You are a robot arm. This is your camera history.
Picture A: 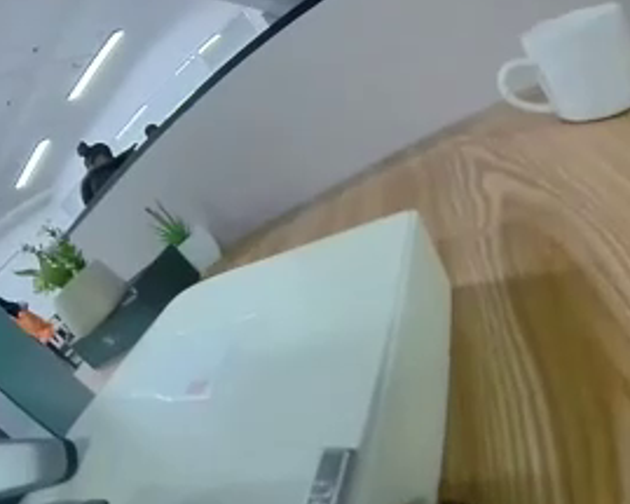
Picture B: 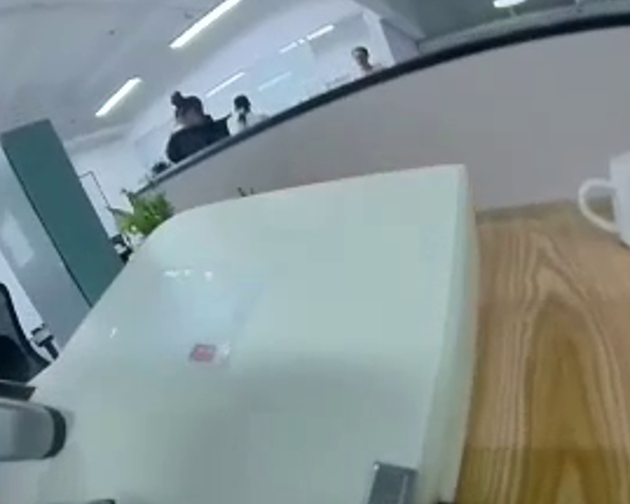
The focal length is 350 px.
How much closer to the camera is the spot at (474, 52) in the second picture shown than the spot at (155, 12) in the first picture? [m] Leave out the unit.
3.72

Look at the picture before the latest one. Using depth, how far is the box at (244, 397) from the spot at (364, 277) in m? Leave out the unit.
0.06

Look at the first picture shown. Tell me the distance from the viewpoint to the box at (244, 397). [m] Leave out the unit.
0.11

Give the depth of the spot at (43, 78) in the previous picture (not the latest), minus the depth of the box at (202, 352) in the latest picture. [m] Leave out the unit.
4.00

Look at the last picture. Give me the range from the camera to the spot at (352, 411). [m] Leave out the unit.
0.09

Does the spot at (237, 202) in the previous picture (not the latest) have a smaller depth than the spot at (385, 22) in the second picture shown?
Yes.

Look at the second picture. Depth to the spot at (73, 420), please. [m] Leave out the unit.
0.12

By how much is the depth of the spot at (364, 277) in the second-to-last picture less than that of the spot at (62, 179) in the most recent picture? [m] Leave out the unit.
0.18

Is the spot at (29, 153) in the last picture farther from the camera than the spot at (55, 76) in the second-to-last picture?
No.

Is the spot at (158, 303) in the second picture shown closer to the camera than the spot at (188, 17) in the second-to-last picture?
Yes.

